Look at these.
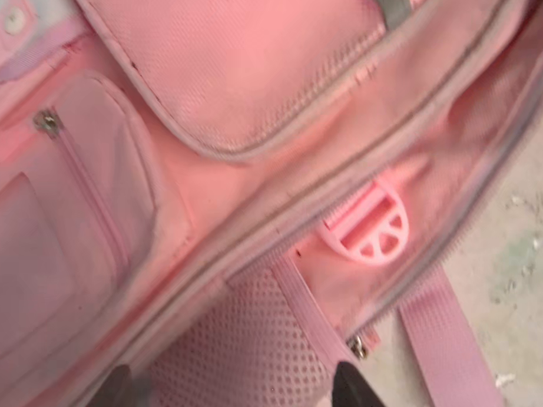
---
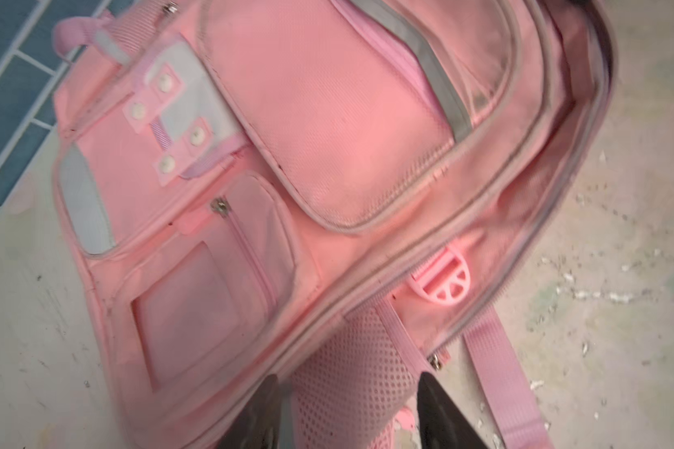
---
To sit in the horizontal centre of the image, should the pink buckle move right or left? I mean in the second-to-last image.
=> left
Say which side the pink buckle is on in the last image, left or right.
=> right
